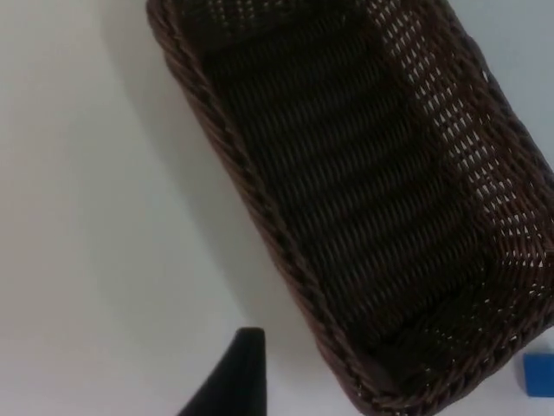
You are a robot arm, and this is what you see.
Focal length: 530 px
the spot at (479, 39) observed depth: 445 millimetres
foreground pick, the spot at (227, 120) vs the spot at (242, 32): The spot at (227, 120)
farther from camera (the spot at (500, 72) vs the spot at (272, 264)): The spot at (500, 72)
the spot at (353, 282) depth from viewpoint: 352 millimetres
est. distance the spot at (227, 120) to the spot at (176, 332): 132 millimetres
